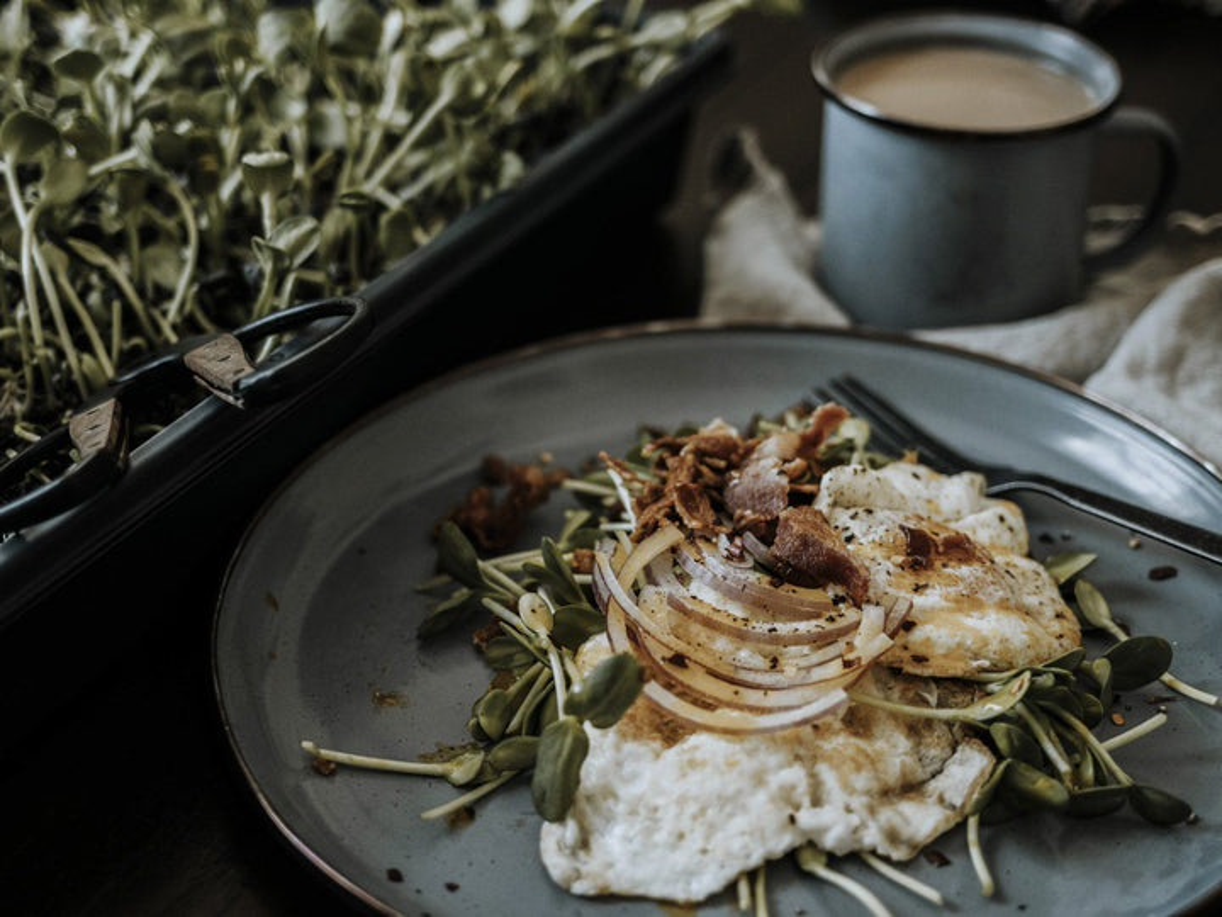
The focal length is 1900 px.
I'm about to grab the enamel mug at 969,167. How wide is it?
Close to 9.8 centimeters.

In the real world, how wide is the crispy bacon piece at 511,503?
1.8 centimeters wide.

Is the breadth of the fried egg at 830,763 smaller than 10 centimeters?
yes

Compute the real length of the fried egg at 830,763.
around 12.3 centimeters

